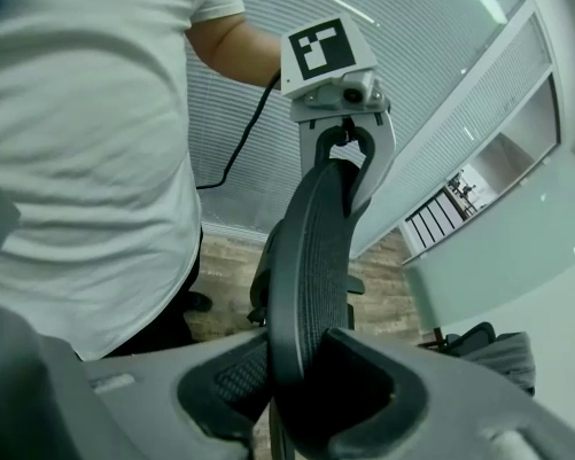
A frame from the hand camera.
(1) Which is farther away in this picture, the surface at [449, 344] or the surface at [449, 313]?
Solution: The surface at [449, 313]
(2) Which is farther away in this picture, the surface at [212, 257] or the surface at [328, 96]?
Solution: The surface at [212, 257]
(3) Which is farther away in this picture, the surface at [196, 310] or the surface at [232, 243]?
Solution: The surface at [232, 243]
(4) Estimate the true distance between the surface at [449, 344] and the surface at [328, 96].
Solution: 1362 mm
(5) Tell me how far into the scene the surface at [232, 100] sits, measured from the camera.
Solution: 724 mm
